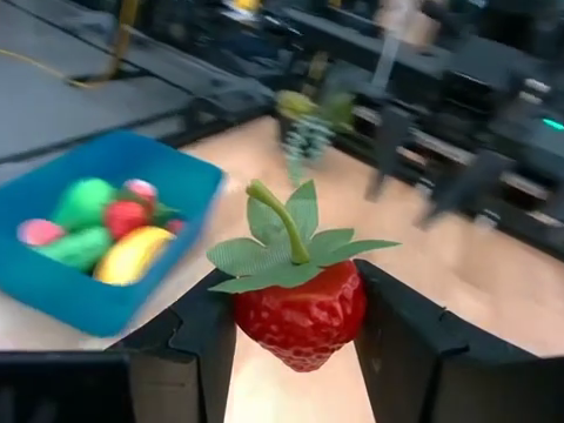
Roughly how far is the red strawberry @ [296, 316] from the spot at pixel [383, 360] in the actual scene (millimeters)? That's roughly 19 mm.
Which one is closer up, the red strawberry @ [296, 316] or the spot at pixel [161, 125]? The red strawberry @ [296, 316] is closer.
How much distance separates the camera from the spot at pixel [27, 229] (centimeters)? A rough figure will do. 28 cm.
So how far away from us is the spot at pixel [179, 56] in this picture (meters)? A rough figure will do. 3.63 m or so.
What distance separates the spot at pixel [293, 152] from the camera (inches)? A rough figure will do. Close to 22 in.
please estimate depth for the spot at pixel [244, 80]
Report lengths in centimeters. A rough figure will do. The depth is 336 cm.
